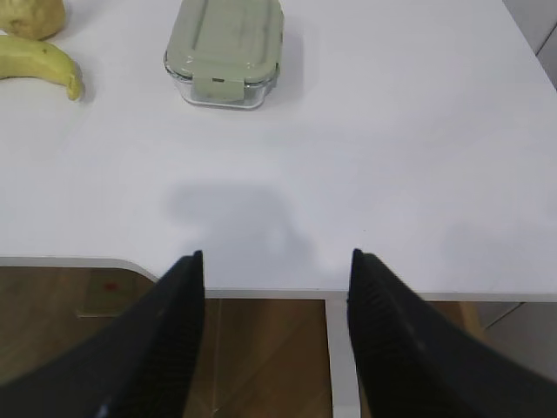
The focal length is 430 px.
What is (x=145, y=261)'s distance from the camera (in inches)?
12.91

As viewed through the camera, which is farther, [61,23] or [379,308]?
[61,23]

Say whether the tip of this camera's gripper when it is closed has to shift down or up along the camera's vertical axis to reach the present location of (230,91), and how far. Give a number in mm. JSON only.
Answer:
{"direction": "up", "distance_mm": 119}

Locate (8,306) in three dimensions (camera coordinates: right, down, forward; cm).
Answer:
(-74.6, 31.0, 117.9)

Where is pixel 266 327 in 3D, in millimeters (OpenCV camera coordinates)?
(-39, 386, 1224)

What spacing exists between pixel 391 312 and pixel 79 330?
49.34 inches

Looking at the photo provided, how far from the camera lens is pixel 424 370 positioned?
0.07m

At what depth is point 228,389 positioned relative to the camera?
3.700ft

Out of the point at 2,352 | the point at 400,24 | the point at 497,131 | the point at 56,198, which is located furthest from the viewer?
the point at 2,352

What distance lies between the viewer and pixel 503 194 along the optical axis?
0.39 metres

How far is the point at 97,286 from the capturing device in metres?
1.22

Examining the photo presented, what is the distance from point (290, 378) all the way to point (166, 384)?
1.16 metres

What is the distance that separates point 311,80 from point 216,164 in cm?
15.4

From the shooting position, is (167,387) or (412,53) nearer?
(167,387)

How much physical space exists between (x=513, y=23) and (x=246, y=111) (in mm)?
386

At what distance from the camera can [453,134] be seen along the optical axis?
43.3 centimetres

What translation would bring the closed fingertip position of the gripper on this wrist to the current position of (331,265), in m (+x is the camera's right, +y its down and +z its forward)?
(0.041, 0.032, 0.218)

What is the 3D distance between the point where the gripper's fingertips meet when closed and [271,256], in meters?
0.22

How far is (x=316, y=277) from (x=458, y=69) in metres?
0.32

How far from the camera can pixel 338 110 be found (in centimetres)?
44.1

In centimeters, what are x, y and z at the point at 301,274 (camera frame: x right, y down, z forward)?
(1.6, 6.4, 33.2)

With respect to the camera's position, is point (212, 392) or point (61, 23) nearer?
point (61, 23)

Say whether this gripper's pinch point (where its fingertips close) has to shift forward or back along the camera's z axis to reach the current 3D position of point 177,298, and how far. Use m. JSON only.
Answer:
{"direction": "back", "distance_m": 0.029}

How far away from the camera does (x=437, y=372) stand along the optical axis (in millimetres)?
67

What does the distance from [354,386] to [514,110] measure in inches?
35.55

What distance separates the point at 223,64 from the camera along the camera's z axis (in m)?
0.38

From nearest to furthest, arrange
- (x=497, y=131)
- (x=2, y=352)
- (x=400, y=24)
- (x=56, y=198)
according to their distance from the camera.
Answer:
(x=56, y=198) → (x=497, y=131) → (x=400, y=24) → (x=2, y=352)
